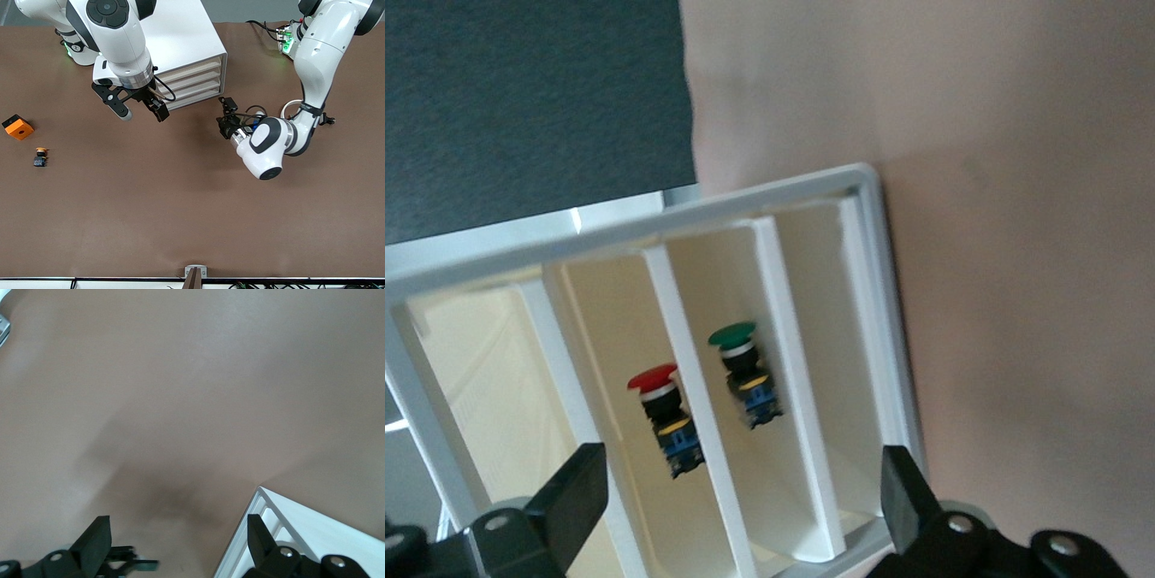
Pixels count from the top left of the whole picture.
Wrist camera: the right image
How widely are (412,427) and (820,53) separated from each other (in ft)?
1.12

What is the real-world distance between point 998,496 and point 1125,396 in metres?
0.12

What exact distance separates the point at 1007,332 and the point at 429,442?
30.4 cm

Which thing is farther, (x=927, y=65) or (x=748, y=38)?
(x=748, y=38)

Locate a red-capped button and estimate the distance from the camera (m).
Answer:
(665,416), 0.346 m

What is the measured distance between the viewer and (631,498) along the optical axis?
0.31 m

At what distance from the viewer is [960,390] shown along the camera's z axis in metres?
0.30

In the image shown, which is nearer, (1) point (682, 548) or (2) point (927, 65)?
(2) point (927, 65)

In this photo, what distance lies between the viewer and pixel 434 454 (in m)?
0.23

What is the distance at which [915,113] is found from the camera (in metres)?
0.27

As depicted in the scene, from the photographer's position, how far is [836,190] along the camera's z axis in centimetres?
30.5

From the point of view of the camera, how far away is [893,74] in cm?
27.9

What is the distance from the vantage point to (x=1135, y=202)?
0.588 ft

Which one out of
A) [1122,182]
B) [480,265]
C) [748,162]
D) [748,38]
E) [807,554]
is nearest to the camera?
[1122,182]

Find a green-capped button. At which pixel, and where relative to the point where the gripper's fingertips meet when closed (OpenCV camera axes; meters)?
[747,375], offset (-0.010, 0.001, 0.197)

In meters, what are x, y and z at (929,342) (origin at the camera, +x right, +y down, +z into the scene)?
(0.106, 0.033, 0.316)

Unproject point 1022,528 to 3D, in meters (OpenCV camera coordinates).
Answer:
(0.152, 0.143, 0.281)

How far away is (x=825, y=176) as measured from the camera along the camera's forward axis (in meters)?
0.30

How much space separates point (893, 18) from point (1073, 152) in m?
0.14
